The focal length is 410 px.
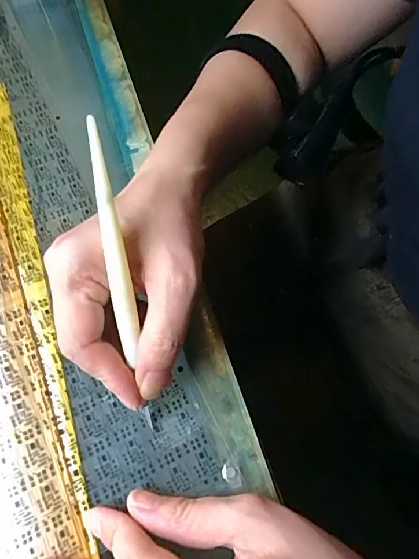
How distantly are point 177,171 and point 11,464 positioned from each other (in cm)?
17.1

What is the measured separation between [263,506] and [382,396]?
25.6 cm

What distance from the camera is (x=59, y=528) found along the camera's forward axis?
0.20m

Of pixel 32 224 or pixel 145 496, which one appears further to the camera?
pixel 32 224

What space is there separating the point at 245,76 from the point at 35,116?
150mm

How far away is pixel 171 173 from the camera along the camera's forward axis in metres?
0.22

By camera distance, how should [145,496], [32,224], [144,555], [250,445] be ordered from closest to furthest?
[144,555], [145,496], [250,445], [32,224]

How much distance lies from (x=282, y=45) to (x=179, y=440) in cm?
27.0

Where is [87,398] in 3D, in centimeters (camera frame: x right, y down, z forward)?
(-6.6, 6.4, 22.2)

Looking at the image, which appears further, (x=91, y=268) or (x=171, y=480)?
(x=171, y=480)

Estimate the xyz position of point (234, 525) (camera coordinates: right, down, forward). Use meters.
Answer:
(0.011, 0.104, 0.175)

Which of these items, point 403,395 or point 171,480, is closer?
point 171,480

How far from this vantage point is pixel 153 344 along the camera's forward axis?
0.623ft

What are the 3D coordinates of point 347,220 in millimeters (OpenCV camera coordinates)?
(128, -55, 383)

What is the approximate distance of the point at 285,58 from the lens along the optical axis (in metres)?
0.29

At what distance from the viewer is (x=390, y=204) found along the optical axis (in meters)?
0.37

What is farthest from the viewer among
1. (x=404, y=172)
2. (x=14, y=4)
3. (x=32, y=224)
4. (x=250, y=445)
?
(x=14, y=4)

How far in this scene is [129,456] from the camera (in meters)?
0.21

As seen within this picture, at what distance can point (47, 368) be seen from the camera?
0.23 metres

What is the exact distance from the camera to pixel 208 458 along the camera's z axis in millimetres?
210

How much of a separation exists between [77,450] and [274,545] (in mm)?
106

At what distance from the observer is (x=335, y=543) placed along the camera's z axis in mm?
174

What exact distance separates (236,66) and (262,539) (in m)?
0.27
